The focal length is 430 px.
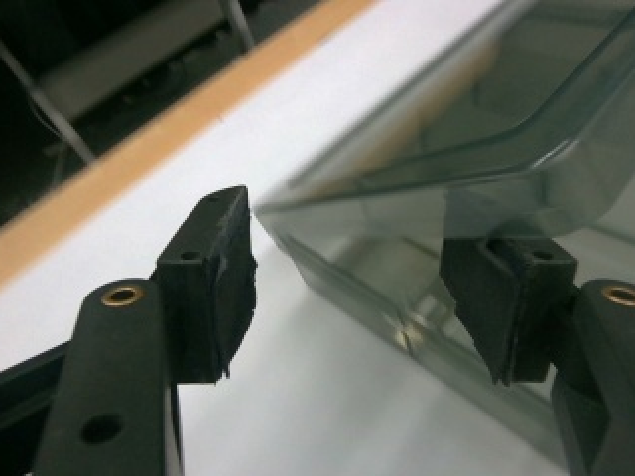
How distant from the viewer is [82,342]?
6.5cm

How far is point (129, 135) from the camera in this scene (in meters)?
1.726

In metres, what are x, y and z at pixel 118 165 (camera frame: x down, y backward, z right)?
(-0.060, -0.355, -0.165)

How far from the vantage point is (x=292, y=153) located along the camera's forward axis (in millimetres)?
271

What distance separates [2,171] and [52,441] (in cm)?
191.0

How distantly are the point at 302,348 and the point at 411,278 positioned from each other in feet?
0.184

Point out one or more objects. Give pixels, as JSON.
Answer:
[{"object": "raised lid", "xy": [497, 129]}]

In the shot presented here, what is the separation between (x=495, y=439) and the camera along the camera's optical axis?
0.464 feet

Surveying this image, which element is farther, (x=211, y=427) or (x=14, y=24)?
(x=14, y=24)

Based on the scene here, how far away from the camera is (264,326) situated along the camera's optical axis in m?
0.194

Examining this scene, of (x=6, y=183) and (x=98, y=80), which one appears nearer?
(x=98, y=80)

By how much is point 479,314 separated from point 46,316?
0.232 m

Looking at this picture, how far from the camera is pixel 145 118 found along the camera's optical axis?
1.787m

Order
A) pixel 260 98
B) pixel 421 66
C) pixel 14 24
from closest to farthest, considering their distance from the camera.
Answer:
pixel 421 66 < pixel 260 98 < pixel 14 24

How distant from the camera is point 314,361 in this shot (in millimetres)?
177

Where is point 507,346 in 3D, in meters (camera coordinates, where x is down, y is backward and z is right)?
(0.021, -0.082, 0.036)

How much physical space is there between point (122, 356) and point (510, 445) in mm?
130

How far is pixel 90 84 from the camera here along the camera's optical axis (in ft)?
4.719
